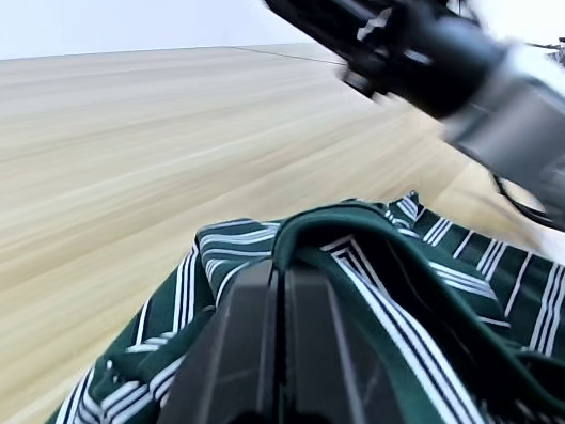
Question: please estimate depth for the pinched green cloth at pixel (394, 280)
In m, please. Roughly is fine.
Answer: Approx. 0.12 metres.

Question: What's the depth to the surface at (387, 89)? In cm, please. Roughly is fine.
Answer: Approx. 22 centimetres.

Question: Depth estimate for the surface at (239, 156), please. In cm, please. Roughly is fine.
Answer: Approx. 35 centimetres.

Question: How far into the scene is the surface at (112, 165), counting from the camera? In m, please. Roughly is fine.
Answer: Approx. 0.30 metres.

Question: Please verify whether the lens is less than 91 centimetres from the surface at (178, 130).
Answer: Yep.

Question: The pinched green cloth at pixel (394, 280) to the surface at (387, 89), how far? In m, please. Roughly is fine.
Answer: Approx. 0.15 metres.

